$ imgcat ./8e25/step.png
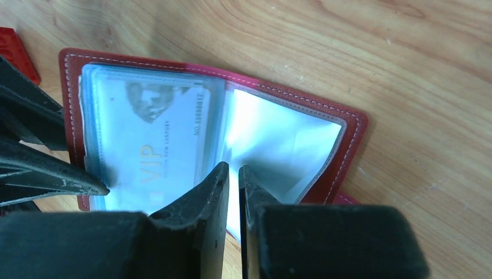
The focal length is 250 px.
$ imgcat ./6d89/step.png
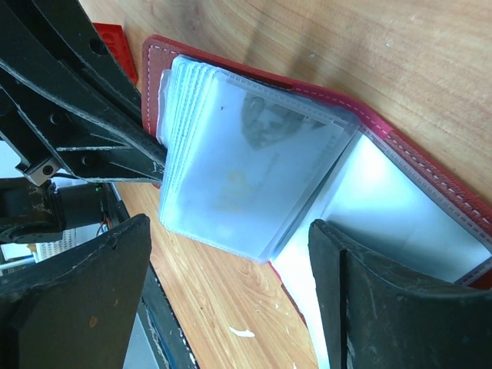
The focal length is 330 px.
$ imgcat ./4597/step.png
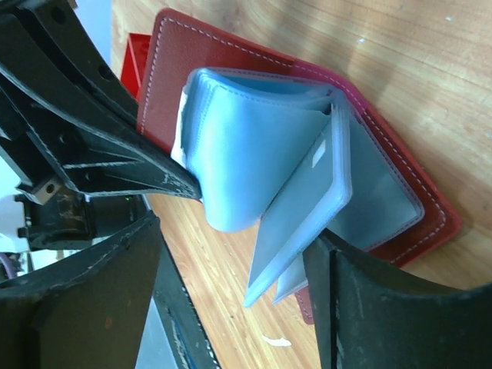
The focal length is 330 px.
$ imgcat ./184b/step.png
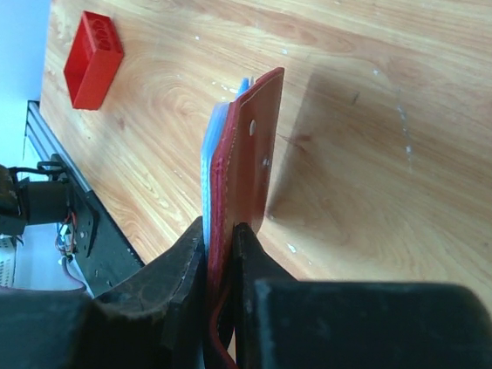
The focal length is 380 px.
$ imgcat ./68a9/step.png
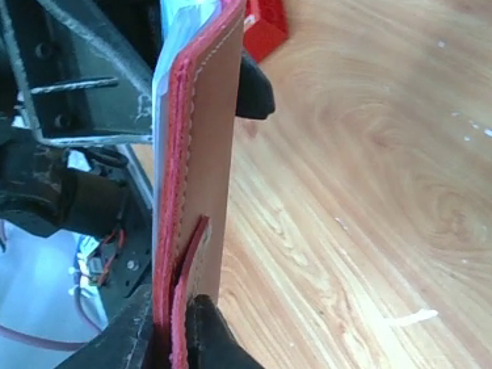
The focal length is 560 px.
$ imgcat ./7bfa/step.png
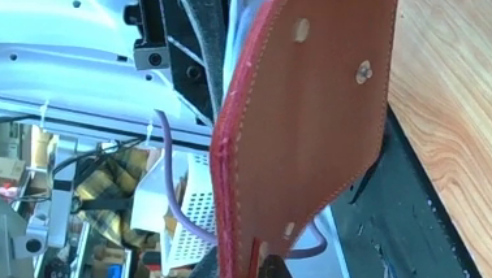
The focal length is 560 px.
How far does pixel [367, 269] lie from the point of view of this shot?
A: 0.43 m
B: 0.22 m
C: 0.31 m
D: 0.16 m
A: 0.43 m
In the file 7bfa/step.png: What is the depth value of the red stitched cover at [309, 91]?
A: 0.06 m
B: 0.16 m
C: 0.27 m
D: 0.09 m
B: 0.16 m
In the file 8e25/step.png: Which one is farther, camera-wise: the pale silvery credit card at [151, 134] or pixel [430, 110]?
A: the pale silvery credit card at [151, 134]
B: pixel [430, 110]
A: the pale silvery credit card at [151, 134]
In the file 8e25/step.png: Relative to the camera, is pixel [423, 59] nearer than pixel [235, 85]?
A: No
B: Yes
B: Yes
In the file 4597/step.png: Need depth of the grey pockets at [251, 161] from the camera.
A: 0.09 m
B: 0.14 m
B: 0.14 m
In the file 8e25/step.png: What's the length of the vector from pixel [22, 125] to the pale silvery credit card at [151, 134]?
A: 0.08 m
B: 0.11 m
A: 0.08 m
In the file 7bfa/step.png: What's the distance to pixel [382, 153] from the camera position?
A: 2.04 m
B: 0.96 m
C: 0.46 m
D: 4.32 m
C: 0.46 m
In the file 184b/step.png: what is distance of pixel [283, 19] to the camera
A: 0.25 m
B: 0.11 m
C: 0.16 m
A: 0.25 m
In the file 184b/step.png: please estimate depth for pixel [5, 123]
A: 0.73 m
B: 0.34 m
A: 0.73 m
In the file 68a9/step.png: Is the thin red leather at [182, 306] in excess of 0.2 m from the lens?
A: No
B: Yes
A: No
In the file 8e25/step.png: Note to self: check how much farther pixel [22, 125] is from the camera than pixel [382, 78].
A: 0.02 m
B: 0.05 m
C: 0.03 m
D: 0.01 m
C: 0.03 m
